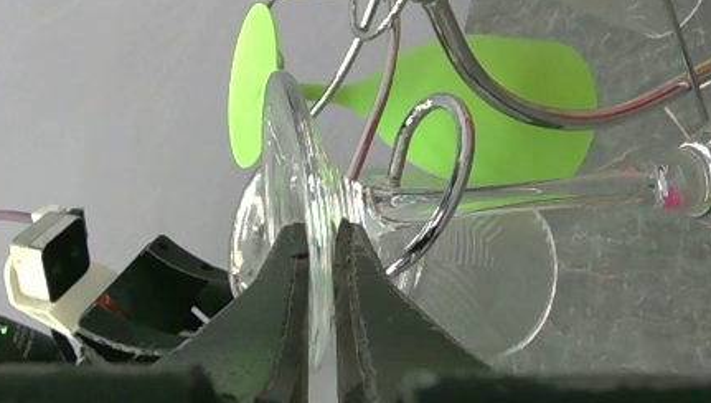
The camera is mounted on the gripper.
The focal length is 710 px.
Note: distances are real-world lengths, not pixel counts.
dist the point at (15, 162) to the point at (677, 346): 68.2cm
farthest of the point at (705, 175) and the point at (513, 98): the point at (513, 98)
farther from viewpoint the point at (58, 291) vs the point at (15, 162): the point at (15, 162)
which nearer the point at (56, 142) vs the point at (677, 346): the point at (677, 346)
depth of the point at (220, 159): 86.9cm
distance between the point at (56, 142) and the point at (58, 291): 43.1cm
